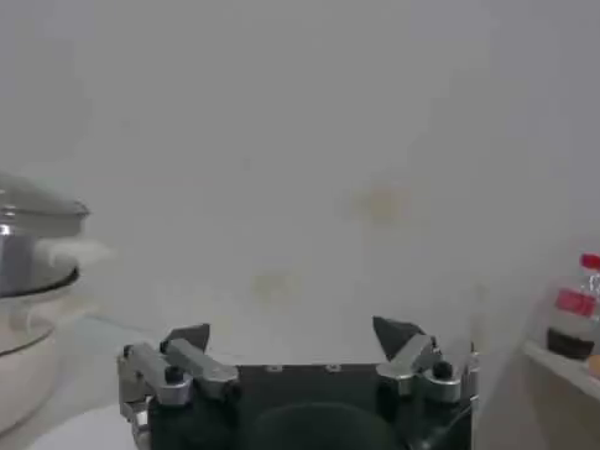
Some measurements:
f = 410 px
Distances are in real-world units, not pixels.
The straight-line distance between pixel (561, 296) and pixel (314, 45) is 56.8 centimeters.
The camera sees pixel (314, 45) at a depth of 67.4 centimeters.
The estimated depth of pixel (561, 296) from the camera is 66.2 centimeters.
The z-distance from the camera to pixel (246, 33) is 67.6 centimeters.
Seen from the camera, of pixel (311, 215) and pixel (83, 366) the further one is pixel (311, 215).
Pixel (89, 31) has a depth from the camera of 68.7 centimeters.
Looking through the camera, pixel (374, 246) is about 70.2 centimeters away.
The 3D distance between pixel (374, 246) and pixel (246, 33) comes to 41.9 centimeters.
